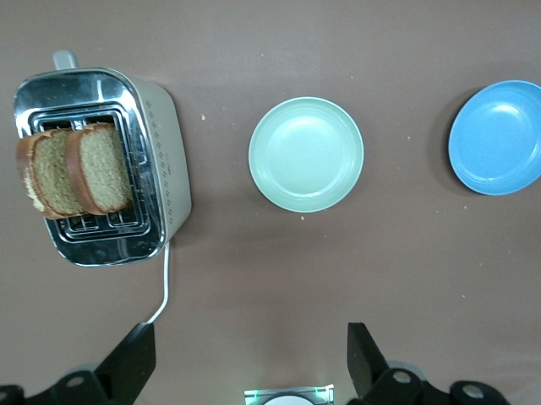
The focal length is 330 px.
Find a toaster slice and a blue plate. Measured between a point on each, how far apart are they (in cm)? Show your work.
Toaster slice: at (95, 159), depth ≈ 37.9 cm
Blue plate: at (494, 139), depth ≈ 58.0 cm
Difference in the image plane ≈ 60.7 cm
Depth difference = 58.0 − 37.9 = 20.1 cm
Straight-line distance = √(difference in the image plane² + depth difference²) = √(60.7² + 20.1²) = 63.9 cm
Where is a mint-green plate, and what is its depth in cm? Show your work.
Position in the image: (307, 149)
Edges: (248, 154), (363, 154)
Size in the image = 363 − 248 = 115 px
Actual size ≈ 19.8 cm
Depth = focal length × actual size ÷ size in the image = 330 × 19.8 ÷ 115 = 56.8 cm
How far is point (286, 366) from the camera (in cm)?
70.3
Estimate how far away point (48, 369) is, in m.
0.684
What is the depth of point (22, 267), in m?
0.625
